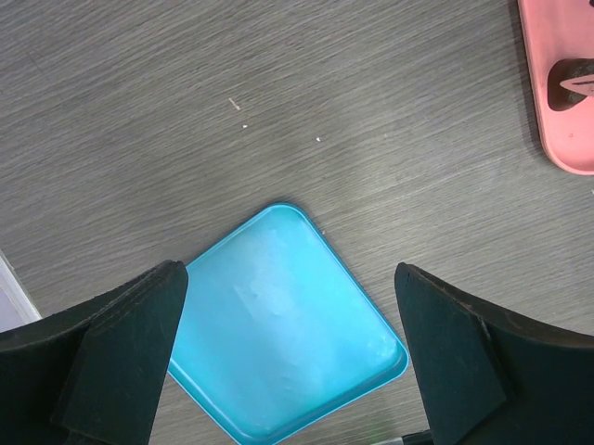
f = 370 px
Operator: Current distance from fingertips to the flat turquoise tray near (x=288, y=334)? Report lengths in centimetres. Format: JSON
Robot: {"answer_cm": 18.5}
